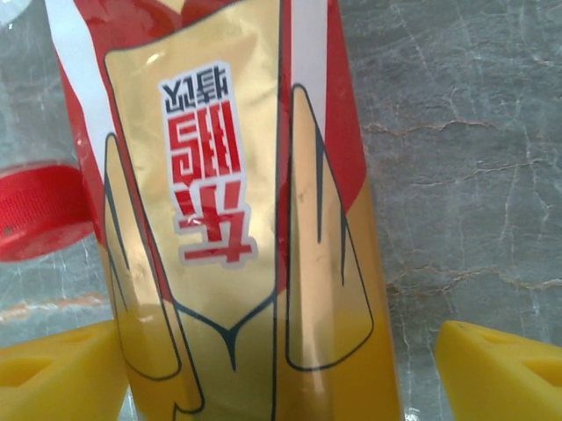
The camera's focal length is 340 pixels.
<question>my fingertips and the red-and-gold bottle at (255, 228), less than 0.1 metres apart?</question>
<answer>yes</answer>
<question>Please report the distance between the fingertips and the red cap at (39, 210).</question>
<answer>approximately 0.077 metres</answer>
